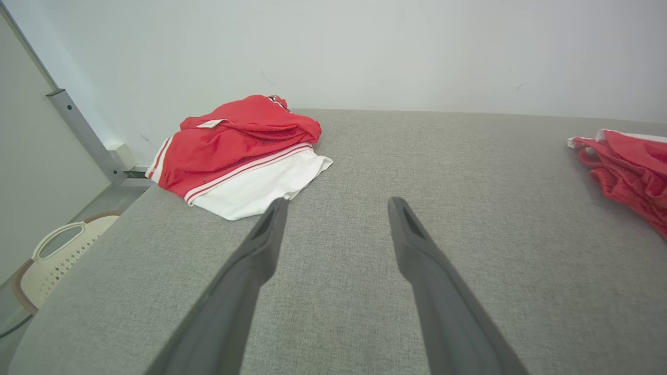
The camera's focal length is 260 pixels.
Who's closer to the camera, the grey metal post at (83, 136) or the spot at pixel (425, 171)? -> The spot at pixel (425, 171)
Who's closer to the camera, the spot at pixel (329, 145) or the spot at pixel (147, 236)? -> The spot at pixel (147, 236)
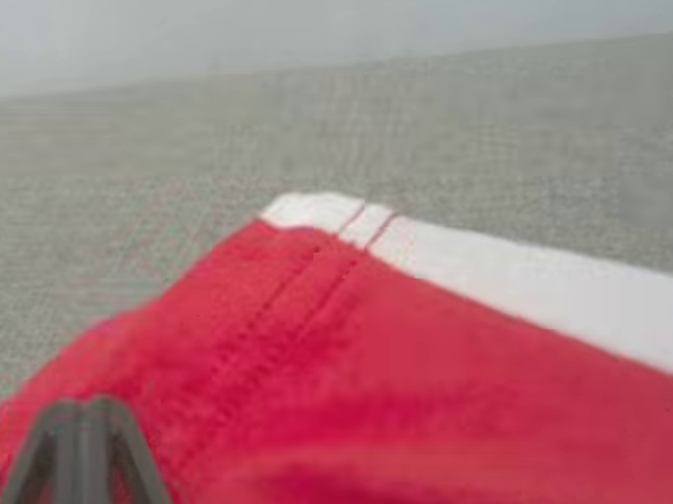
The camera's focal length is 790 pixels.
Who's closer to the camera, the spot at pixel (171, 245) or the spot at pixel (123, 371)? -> The spot at pixel (123, 371)
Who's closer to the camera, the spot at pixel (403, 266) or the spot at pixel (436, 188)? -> The spot at pixel (403, 266)
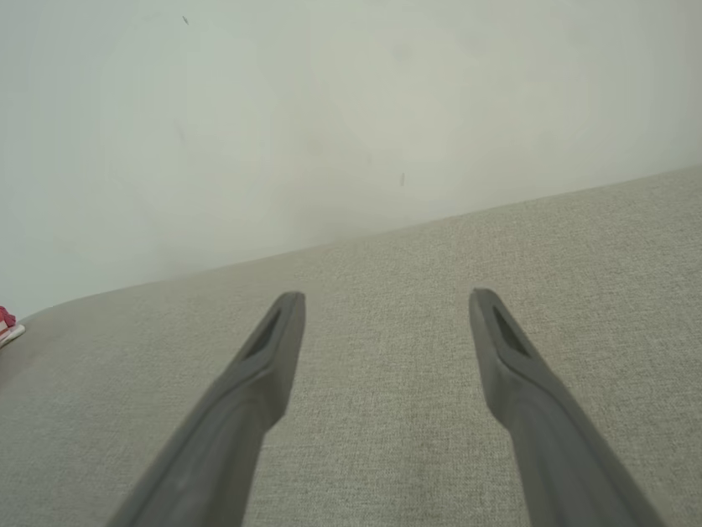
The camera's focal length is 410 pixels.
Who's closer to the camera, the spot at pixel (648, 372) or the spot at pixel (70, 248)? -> The spot at pixel (648, 372)
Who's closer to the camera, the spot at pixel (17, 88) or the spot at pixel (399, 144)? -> The spot at pixel (399, 144)
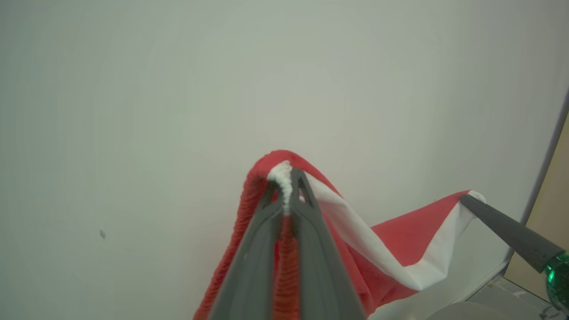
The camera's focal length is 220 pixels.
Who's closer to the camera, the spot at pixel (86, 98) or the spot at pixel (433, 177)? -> The spot at pixel (86, 98)
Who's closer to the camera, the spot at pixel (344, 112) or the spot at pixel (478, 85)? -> The spot at pixel (344, 112)
